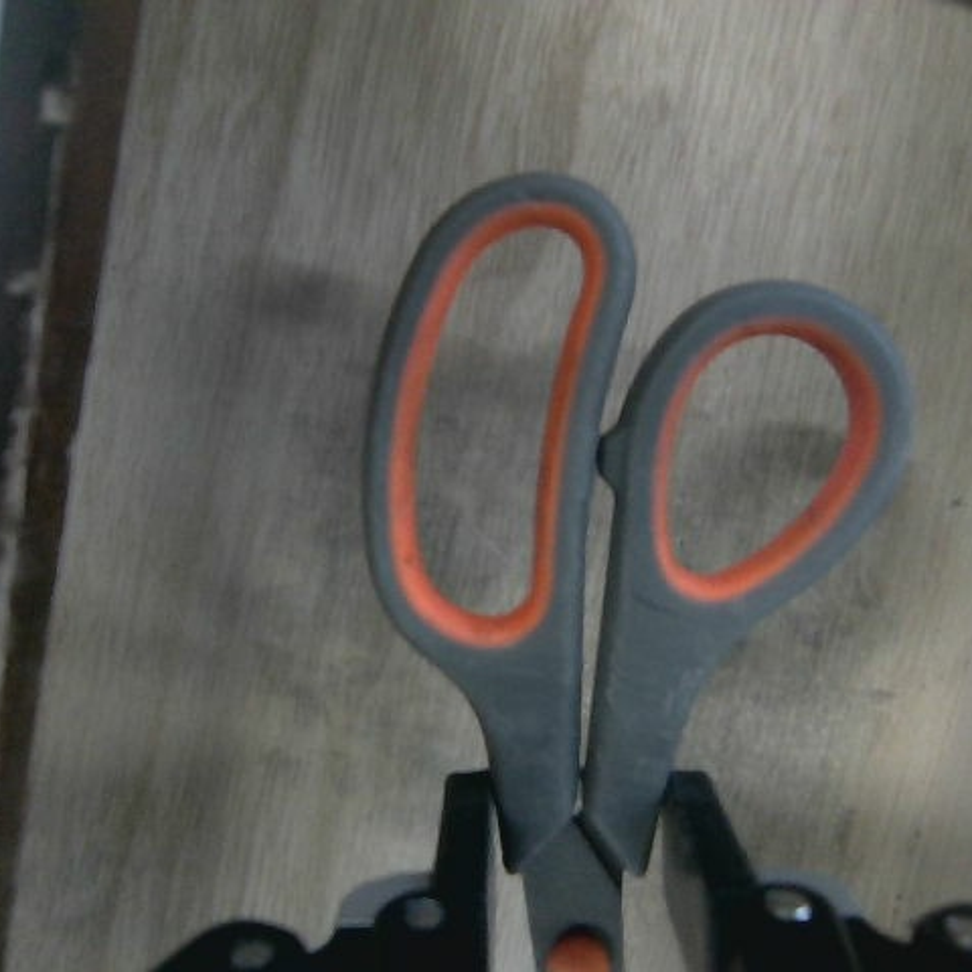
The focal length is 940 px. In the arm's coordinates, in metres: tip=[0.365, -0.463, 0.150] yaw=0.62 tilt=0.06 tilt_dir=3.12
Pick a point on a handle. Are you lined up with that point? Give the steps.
Handle: pixel (515, 659)
Where the gripper would land: (578, 827)
Error right in the image: about -0.009 m
Error up in the image: about 0.036 m
Image right, in the arm's axes = (cos(yaw), sin(yaw)) = (cos(0.62), sin(0.62)) = (0.814, 0.581)
Image up, in the arm's axes = (-sin(yaw), cos(yaw)) = (-0.581, 0.814)
Move = error right * image right + error up * image up = -0.009 * (0.814, 0.581) + 0.036 * (-0.581, 0.814) = (-0.028, 0.024) m
Goal = tip + move = (0.365, -0.463) + (-0.028, 0.024) = (0.337, -0.439) m
Distance to move = sqrt((-0.028)^2 + 0.024^2) = 0.037 m
Lined up (within 0.02 m)? 0.037 >= 0.02, so no
